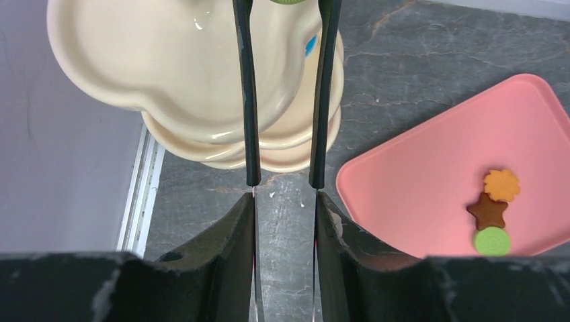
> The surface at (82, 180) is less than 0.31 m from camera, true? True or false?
False
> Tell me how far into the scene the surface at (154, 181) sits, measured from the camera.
0.472 m
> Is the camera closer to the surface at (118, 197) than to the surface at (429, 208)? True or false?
False
